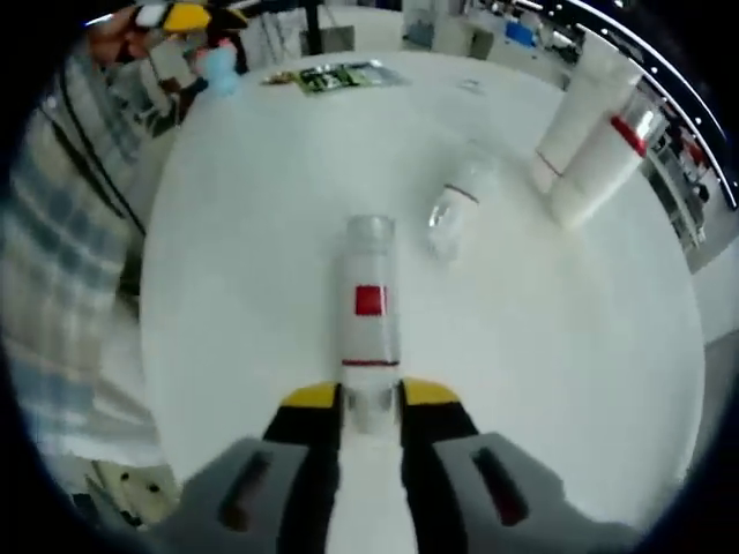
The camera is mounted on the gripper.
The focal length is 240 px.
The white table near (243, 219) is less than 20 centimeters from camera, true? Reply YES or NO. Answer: YES
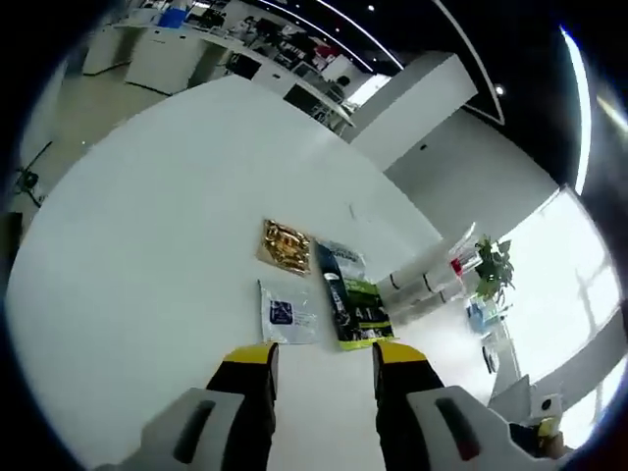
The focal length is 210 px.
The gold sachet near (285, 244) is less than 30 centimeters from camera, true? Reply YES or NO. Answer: YES
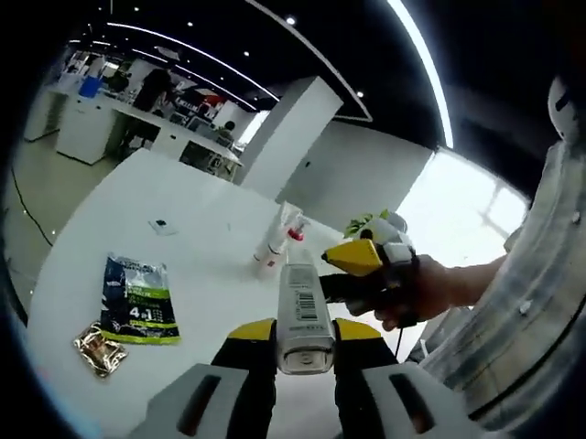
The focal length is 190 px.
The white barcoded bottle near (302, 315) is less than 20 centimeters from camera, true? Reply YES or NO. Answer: YES
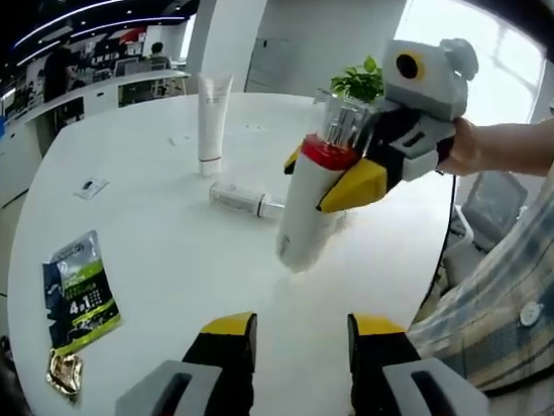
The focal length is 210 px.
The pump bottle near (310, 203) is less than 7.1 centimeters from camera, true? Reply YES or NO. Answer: NO
